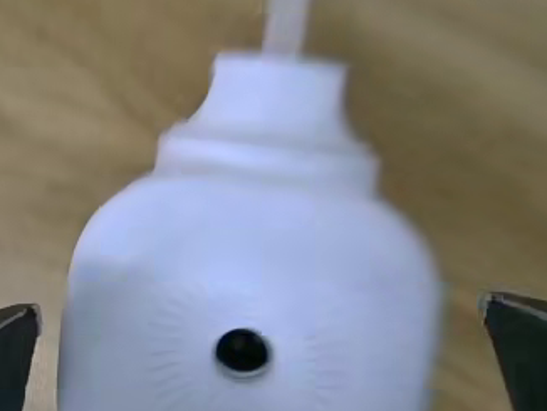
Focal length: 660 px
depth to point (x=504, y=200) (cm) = 12
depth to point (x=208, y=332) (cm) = 8
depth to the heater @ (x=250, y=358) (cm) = 8
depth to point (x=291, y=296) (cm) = 8
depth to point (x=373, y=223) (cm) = 9
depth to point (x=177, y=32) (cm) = 12
